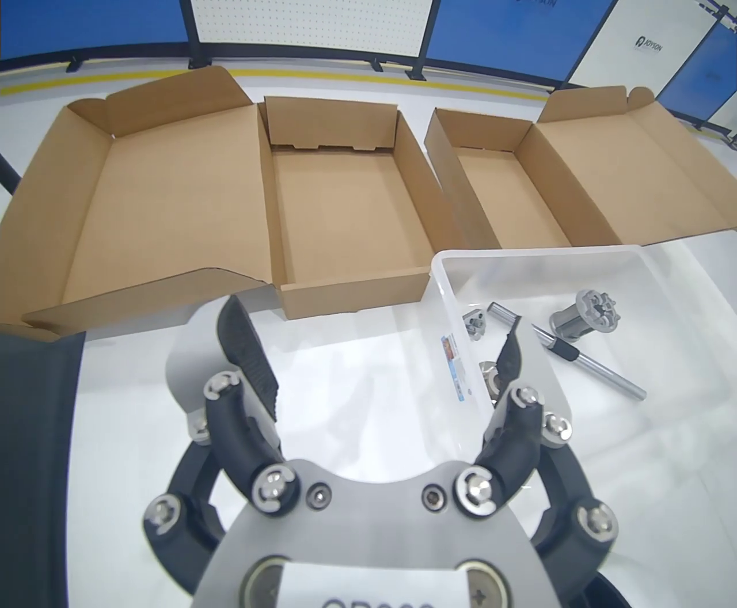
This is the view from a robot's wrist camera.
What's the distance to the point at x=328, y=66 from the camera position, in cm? The point at x=328, y=66 sits about 156.7 cm away.
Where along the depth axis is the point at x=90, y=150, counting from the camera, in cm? 32.2 cm from the camera.
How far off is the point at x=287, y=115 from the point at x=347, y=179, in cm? That's roughly 12.3 cm.
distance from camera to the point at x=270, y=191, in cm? About 34.3 cm from the camera.
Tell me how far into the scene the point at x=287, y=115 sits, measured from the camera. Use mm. 390 mm.
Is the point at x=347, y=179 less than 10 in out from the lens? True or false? false
